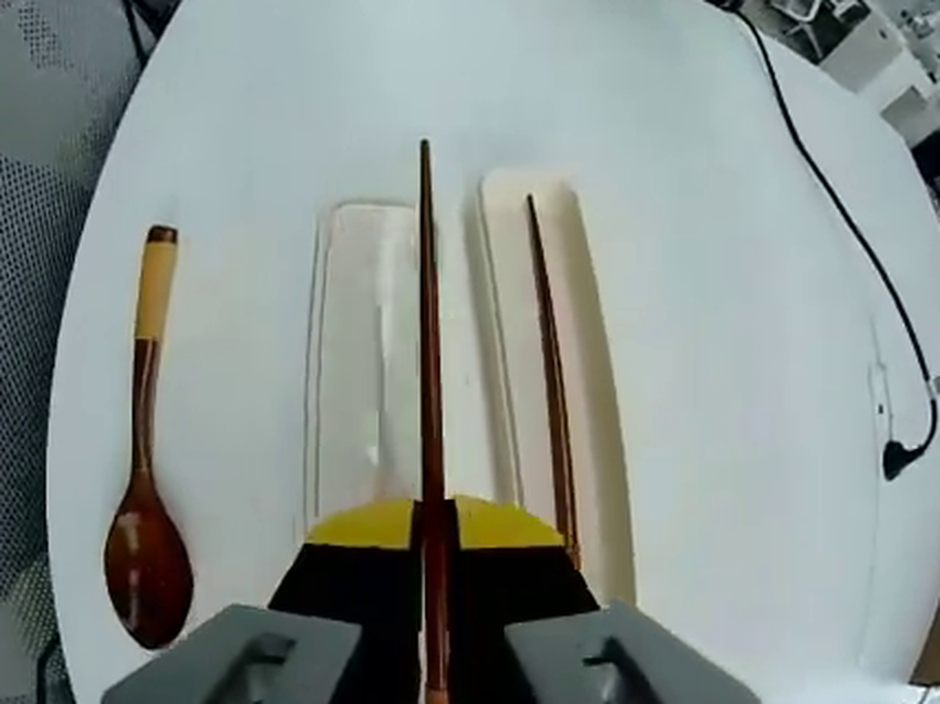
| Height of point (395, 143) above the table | 0.0 centimeters |
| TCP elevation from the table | 6.2 centimeters |
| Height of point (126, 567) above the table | 1.8 centimeters |
